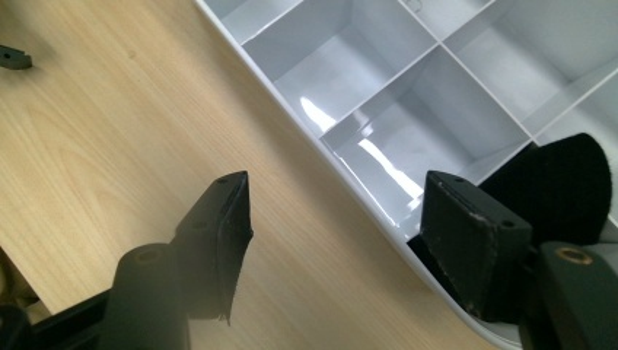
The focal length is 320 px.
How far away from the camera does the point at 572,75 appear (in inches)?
7.64

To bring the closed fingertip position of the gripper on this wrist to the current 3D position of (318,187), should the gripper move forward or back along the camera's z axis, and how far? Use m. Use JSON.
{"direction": "forward", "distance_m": 0.087}

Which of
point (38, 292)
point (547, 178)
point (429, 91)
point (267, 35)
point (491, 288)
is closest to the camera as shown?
point (491, 288)

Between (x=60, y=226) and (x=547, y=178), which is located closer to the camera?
(x=547, y=178)

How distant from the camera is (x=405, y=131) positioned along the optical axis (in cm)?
19.9

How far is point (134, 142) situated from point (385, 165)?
167mm

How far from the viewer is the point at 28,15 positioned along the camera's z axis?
234 millimetres

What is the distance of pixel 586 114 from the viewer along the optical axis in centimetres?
19.4

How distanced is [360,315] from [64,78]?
25.9 centimetres

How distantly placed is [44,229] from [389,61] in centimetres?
25.5

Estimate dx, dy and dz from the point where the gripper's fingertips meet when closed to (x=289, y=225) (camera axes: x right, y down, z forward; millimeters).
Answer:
(-21, 23, 86)

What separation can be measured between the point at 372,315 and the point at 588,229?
11.4cm

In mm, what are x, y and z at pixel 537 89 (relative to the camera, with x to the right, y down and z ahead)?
(145, -54, 198)

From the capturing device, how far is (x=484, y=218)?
0.234ft

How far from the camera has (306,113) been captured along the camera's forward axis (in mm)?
205

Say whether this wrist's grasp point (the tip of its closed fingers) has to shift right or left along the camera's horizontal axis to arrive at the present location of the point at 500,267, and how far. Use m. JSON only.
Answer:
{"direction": "right", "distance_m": 0.033}

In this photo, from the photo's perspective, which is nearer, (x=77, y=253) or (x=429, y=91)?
(x=429, y=91)

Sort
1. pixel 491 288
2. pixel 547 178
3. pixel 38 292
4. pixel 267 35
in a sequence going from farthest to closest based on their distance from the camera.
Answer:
pixel 38 292, pixel 267 35, pixel 547 178, pixel 491 288

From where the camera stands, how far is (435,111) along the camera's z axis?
197mm

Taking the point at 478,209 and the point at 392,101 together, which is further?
the point at 392,101

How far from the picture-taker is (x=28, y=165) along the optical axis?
21.9 cm

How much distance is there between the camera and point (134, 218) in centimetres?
20.7

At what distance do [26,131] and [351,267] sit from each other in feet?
0.80

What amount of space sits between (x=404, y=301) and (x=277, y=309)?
0.250 feet

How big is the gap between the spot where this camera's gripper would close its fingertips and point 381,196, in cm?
9.0

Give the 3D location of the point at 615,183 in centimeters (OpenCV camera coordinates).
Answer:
(17.8, 0.4, 18.2)

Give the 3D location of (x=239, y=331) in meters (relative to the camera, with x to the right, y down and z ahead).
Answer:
(-0.042, 0.095, 0.192)
